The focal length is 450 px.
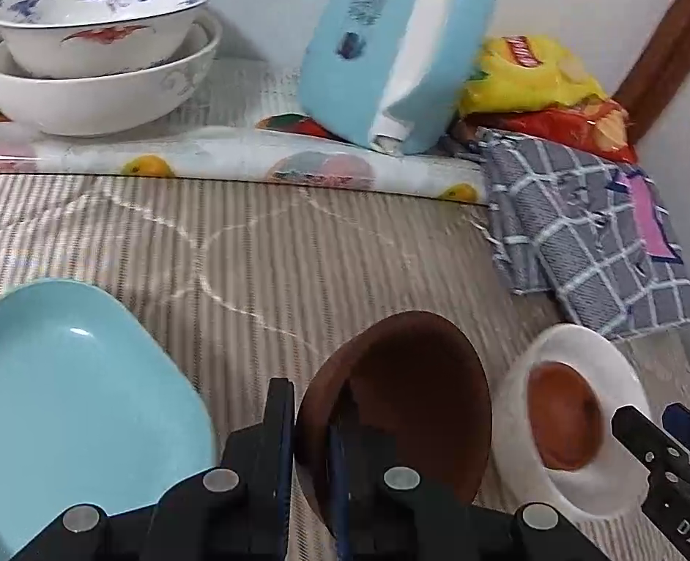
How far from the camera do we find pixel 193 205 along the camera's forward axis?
11.51 inches

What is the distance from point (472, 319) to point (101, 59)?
30.8 cm

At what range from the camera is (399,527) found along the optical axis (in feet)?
0.221

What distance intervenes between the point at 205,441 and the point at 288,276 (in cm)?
13.6

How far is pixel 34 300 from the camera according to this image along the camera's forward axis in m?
0.185

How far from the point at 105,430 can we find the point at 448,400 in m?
0.159

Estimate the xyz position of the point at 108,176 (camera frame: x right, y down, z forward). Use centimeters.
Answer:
(-16.6, -7.4, 28.2)

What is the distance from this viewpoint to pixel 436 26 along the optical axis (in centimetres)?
25.8

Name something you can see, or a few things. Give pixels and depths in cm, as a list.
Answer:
- fruit-print mat (168, 157): 28.3 cm
- white bowl (585, 428): 25.7 cm
- blue plate (50, 414): 17.8 cm
- dark brown bowl (409, 392): 13.1 cm
- striped bedding (168, 238): 27.2 cm

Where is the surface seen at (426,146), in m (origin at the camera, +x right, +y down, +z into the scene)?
(0.075, -0.120, 0.389)

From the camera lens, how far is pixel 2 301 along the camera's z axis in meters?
0.174

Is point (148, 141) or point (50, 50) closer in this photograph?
point (50, 50)

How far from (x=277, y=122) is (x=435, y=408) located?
0.312m

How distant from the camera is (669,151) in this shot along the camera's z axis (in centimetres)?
51.8

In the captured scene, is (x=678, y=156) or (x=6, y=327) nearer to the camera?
(x=6, y=327)

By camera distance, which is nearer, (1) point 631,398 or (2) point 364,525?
(2) point 364,525

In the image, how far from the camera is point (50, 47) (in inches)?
8.21

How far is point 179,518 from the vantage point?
6.1 centimetres
